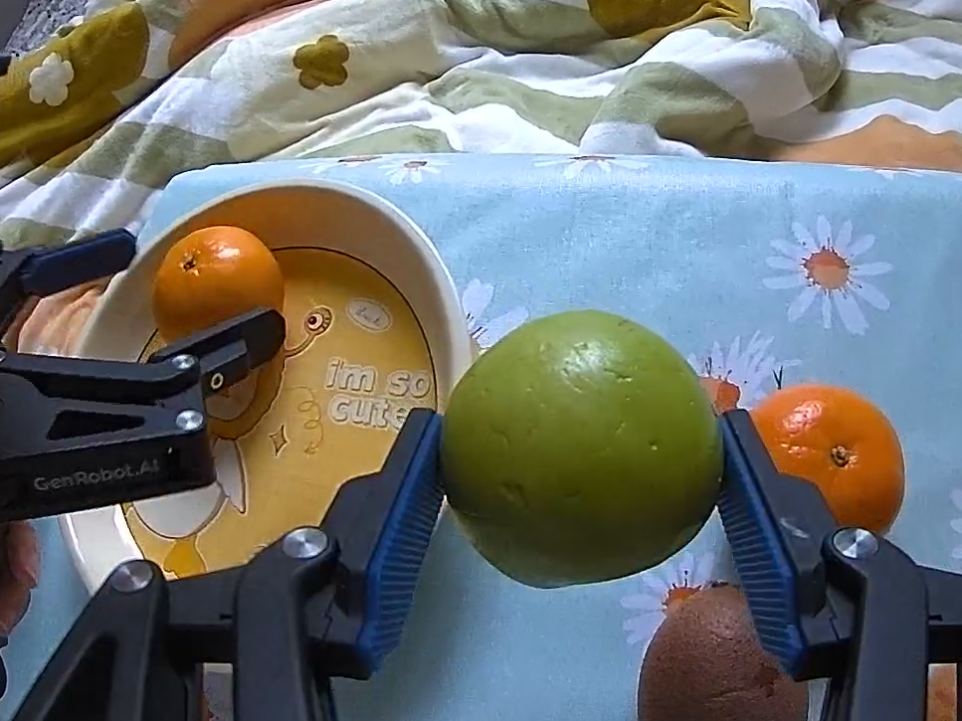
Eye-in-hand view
Sweeping sideways from the photo's centre, which direction gets you to the edge without ever passing the kiwi, left or right?
1. left
2. right
=> 1
Would a gripper starting at the right edge of the image have more or less risk of hitting the kiwi than one at the left edge?
1. more
2. less
=> 1
